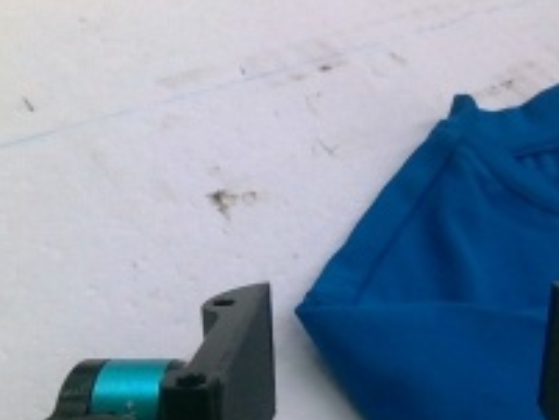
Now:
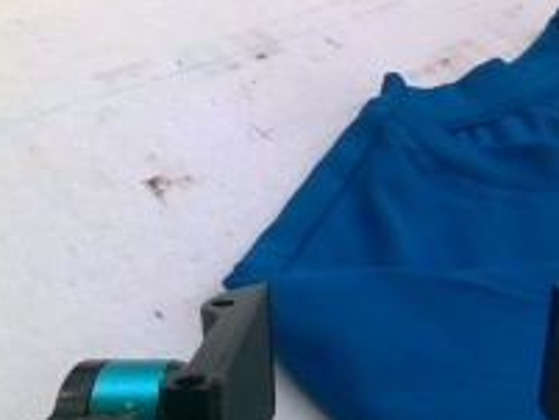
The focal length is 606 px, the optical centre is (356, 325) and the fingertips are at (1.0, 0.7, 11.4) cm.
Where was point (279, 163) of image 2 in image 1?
[344, 183]
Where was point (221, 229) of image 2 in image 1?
[287, 250]
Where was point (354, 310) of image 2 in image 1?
[426, 345]
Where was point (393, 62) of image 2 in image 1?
[457, 81]
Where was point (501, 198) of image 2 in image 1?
out of view
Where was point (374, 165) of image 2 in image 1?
[444, 191]
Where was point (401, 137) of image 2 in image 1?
[472, 163]
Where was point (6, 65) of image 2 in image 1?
[69, 64]
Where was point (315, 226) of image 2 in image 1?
[384, 252]
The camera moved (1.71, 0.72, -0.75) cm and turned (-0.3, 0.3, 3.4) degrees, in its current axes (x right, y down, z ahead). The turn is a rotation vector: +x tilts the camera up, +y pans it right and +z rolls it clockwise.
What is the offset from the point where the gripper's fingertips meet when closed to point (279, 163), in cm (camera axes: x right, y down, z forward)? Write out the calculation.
In image 1: (344, 183)
Lens distortion: small
With the camera's turn undone = (344, 183) rotated by (0.3, -0.3, -3.4) degrees = (332, 181)
Shift in x = 332 − 279 = 53 px
Pixels from centre = 332 − 356 = -24 px
Depth = (focal length × move right − pixels from centre × move ahead) ÷ shift = (606 × 1.71 − (-24) × (-0.75)) ÷ 53 = (1036.26 − 18) ÷ 53 = 1018.26 ÷ 53 = 19.2 cm
Right of the camera = (x − centre x) × depth ÷ focal length = (279 − 356) × 19.2 ÷ 606 = -2.4 cm
Down from the camera = (y − centre y) × depth ÷ focal length = (163 − 325) × 19.2 ÷ 606 = -5.1 cm
From the fingertips = (right, down, depth) − fingertips = (-2.4, -5.1, 19.2) − (1.0, 0.7, 11.4) = (-3.4, -5.8, 7.8) cm
Would the fingertips close on that exact spot? no
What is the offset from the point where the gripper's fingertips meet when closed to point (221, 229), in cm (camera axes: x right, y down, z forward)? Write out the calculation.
In image 1: (287, 250)
Lens distortion: small
With the camera's turn undone = (287, 250) rotated by (0.3, -0.3, -3.4) degrees = (279, 251)
Shift in x = 279 − 221 = 58 px
Pixels from centre = 279 − 356 = -77 px
Depth = (focal length × move right − pixels from centre × move ahead) ÷ shift = (606 × 1.71 − (-77) × (-0.75)) ÷ 58 = (1036.26 − 57.75) ÷ 58 = 978.51 ÷ 58 = 16.9 cm
Right of the camera = (x − centre x) × depth ÷ focal length = (221 − 356) × 16.9 ÷ 606 = -3.8 cm
Down from the camera = (y − centre y) × depth ÷ focal length = (229 − 325) × 16.9 ÷ 606 = -2.7 cm
From the fingertips = (right, down, depth) − fingertips = (-3.8, -2.7, 16.9) − (1.0, 0.7, 11.4) = (-4.8, -3.4, 5.5) cm
Would the fingertips close on that exact spot? no
